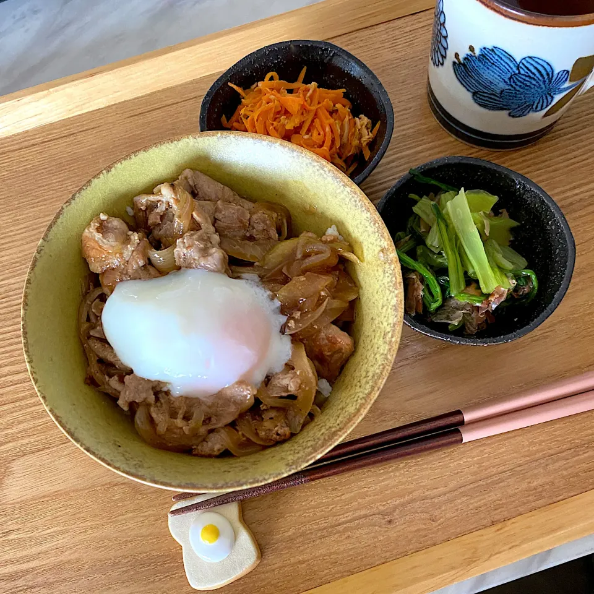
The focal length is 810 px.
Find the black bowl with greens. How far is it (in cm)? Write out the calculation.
Location: (477, 249)
Edges: (411, 169), (539, 323)
Size in the image = √((539 − 411)² + (323 − 169)²) = 200 px
True size ≈ 9.3 cm
Depth = focal length × true size / size in the image = 810 × 9.3 / 200 = 37.7 cm
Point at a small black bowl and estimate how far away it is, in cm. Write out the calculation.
Location: (528, 240)
Edges: (435, 160), (552, 312)
Size in the image = √((552 − 435)² + (312 − 160)²) = 192 px
True size ≈ 8.9 cm
Depth = focal length × true size / size in the image = 810 × 8.9 / 192 = 37.5 cm
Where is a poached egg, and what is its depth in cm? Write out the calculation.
Location: (196, 330)
Edges: (101, 318), (289, 341)
Size in the image = √((289 − 101)² + (341 − 318)²) = 189 px
True size ≈ 7.9 cm
Depth = focal length × true size / size in the image = 810 × 7.9 / 189 = 33.9 cm
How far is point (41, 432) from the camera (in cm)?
38.8
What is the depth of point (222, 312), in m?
0.339
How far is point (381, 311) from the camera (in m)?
0.331
